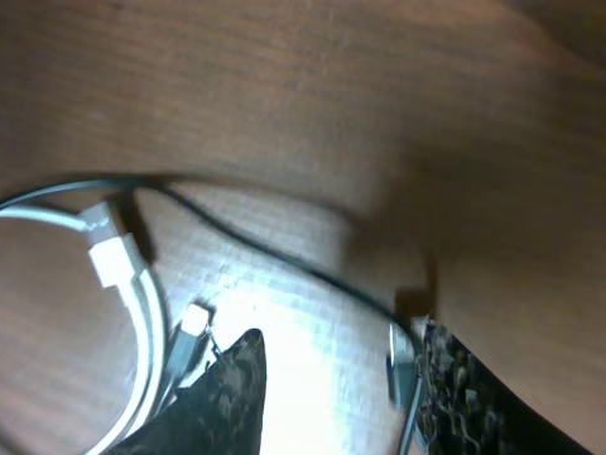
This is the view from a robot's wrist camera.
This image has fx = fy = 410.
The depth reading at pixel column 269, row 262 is 14 cm.
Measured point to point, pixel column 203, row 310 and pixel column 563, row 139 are 13 cm apart.
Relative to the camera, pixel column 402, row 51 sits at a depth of 12 cm.
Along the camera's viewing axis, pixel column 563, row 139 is 11 cm out.
